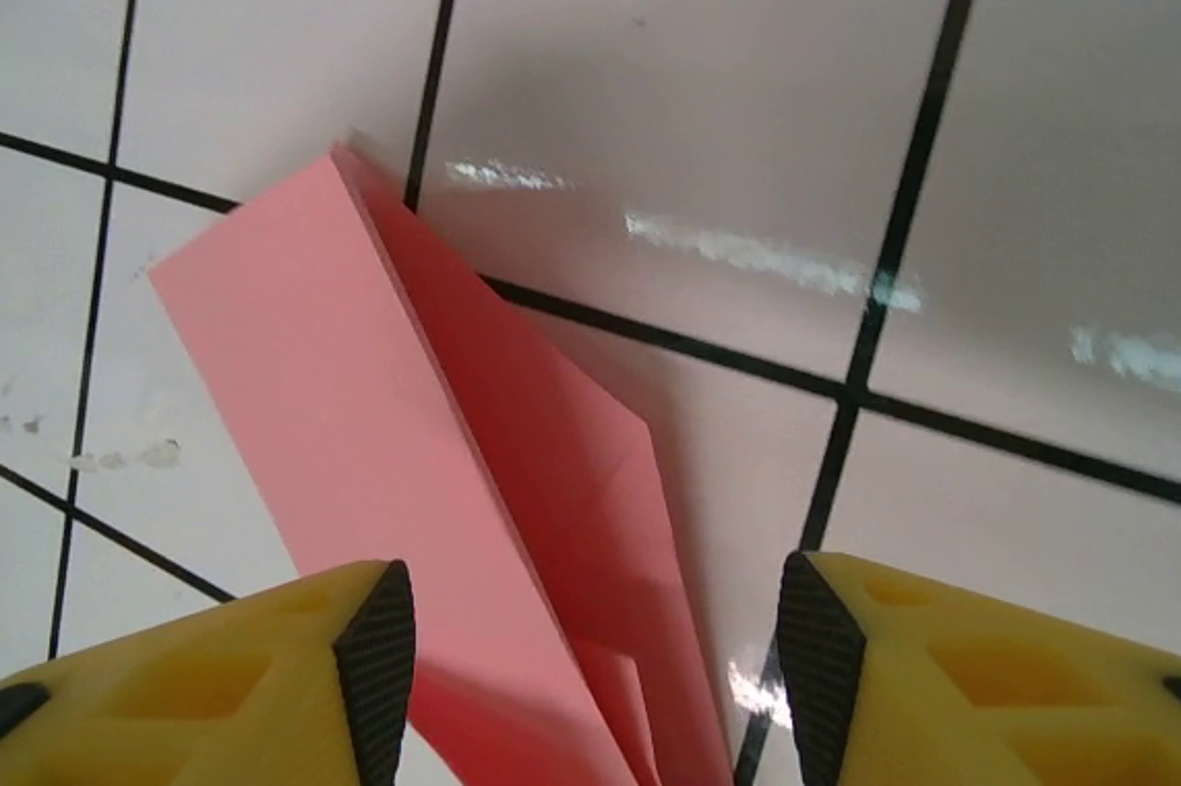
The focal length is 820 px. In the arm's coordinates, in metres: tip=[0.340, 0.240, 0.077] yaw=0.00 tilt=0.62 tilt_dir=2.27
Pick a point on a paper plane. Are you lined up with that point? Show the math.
Paper plane: at (435, 414)
Spot straight below the gripper: (740, 478)
Gap right in the picture ≈ -0.043 m
Gap up in the picture ≈ 0.016 m
Picture right, in the arm's axes = (cos(yaw), sin(yaw)) = (cos(0.00), sin(0.00)) = (1.000, 0.000)
Picture up, in the arm's axes = (-sin(yaw), cos(yaw)) = (0.000, 1.000)
Move = gap right · picture right + gap up · picture up = -0.043 · (1.000, 0.000) + 0.016 · (0.000, 1.000) = (-0.043, 0.016) m
Goal = tip + move = (0.340, 0.240) + (-0.043, 0.016) = (0.297, 0.256) m
Length of the move = √((-0.043)² + 0.016²) = 0.046 m
Lined up (within 0.02 m)? 0.046 ≥ 0.02, so no
